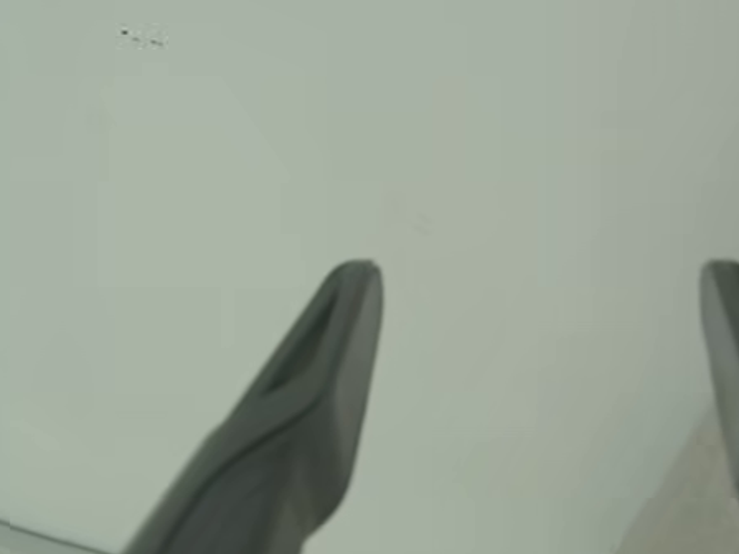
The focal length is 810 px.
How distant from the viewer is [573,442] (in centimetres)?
83.4

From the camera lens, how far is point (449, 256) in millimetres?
740

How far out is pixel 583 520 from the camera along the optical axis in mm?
904

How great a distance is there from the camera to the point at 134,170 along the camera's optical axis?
77.7 centimetres

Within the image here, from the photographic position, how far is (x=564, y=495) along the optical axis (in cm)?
89.0

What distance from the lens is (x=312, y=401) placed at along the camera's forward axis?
0.09 metres

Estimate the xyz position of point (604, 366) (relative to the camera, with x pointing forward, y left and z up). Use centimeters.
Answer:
(76.1, -22.6, -8.7)

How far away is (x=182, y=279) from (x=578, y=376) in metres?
0.40

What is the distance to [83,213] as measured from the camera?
0.83 m

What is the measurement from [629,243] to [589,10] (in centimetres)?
20.7

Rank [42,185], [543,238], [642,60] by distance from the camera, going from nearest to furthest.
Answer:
[642,60], [543,238], [42,185]

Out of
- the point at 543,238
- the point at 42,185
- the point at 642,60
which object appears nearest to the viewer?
the point at 642,60

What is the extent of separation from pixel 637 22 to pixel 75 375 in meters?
0.75

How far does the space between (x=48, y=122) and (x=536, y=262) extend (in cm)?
44.9

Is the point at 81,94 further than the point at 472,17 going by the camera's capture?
Yes

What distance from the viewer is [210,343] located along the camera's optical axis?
89.5 centimetres

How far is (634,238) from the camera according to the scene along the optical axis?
66.5 cm

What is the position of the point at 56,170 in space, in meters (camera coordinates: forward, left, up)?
(0.804, 0.282, 0.100)

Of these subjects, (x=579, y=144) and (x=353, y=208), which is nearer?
(x=579, y=144)

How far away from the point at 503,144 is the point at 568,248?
11.4cm

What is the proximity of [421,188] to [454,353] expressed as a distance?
0.632ft

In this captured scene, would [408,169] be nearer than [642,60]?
No

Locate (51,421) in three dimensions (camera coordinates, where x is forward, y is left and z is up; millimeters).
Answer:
(1075, 377, -173)
